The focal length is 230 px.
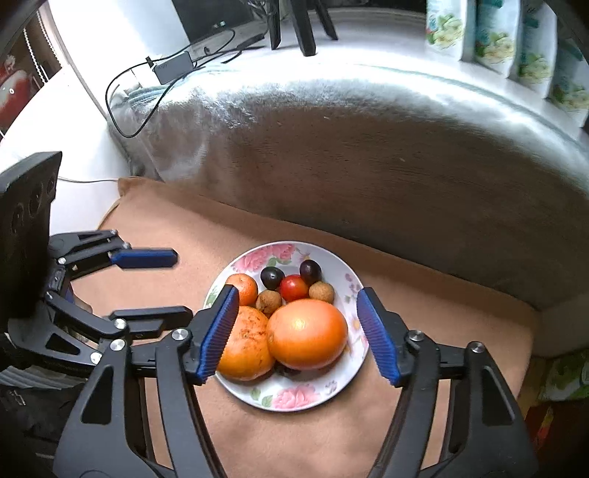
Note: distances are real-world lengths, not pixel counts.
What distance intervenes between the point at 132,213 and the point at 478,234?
0.573 m

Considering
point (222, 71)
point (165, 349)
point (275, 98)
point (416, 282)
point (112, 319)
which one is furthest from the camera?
point (416, 282)

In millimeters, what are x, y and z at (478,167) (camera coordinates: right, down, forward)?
(109, -39, 100)

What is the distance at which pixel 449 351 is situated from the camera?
64mm

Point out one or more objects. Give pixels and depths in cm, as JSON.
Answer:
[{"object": "white flowered plate", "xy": [294, 398], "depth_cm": 16.8}, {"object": "big oranges", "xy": [307, 334], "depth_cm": 15.5}, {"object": "power adapter", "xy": [172, 66], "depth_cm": 25.6}]

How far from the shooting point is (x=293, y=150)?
171 millimetres

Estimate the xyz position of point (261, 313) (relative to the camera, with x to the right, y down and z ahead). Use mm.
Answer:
(-34, 79, 209)

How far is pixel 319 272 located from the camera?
0.731 ft

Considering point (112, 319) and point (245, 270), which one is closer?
point (112, 319)

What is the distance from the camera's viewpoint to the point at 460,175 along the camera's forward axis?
112mm

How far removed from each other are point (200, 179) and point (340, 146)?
0.623 ft

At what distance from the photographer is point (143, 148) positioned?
0.359 m

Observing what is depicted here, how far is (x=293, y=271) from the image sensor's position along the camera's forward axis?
24.7cm

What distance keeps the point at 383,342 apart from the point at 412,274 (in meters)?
0.166

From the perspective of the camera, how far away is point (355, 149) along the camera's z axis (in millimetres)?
144

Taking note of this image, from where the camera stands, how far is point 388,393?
16.7cm

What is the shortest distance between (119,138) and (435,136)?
56.4 cm

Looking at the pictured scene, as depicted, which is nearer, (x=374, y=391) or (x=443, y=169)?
(x=443, y=169)
